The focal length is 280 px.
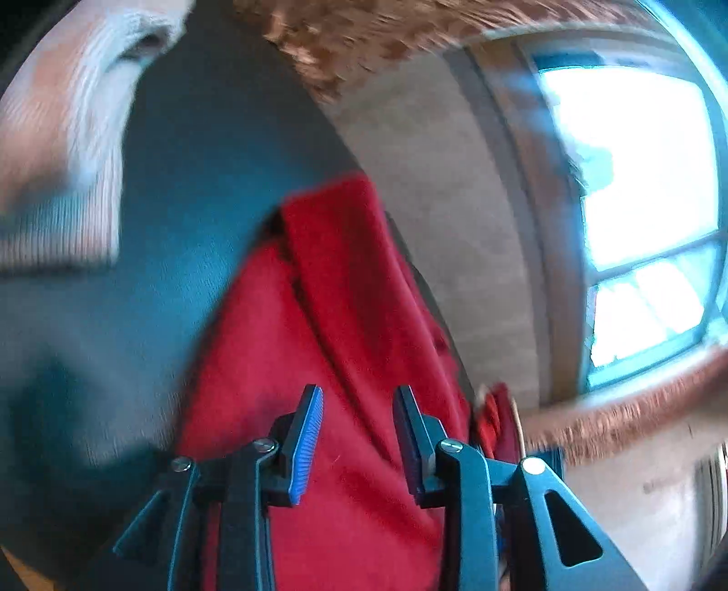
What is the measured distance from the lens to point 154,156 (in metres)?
0.088

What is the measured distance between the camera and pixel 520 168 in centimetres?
49.7

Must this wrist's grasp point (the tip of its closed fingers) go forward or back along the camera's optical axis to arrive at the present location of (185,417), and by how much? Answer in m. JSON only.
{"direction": "back", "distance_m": 0.044}

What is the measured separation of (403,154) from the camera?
0.547 meters

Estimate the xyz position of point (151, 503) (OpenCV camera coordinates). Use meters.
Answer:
(-0.054, 0.049, 0.046)

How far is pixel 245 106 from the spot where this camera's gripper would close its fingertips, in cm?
21.7

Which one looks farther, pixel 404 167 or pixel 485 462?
pixel 404 167

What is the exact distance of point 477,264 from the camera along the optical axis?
692 millimetres

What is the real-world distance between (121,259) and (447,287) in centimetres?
76.6

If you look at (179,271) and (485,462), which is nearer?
(485,462)

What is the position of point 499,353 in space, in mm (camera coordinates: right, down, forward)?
(490, 130, 886)

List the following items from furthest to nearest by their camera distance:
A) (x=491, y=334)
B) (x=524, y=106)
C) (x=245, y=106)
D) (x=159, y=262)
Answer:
(x=491, y=334), (x=524, y=106), (x=245, y=106), (x=159, y=262)

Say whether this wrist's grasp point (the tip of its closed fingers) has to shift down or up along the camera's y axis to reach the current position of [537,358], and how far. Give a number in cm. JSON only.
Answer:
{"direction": "down", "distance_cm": 11.7}

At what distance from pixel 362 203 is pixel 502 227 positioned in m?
0.579

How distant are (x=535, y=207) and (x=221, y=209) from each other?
0.684 m

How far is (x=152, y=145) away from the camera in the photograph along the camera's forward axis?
0.086 metres

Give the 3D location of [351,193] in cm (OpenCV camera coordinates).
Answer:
(-0.4, -8.0, 17.2)

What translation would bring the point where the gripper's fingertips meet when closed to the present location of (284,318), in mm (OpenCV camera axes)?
(-40, -34, 18)

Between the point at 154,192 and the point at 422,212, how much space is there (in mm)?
626

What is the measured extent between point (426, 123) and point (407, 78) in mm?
111

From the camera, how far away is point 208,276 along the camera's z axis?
0.113 meters

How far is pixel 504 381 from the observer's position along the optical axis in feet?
3.173

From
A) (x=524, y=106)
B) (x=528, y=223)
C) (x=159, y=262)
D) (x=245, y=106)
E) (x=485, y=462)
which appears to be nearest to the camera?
(x=485, y=462)

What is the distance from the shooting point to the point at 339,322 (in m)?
0.175

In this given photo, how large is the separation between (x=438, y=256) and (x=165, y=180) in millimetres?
682

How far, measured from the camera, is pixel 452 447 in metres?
0.074

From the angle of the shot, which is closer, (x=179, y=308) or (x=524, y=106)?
(x=179, y=308)
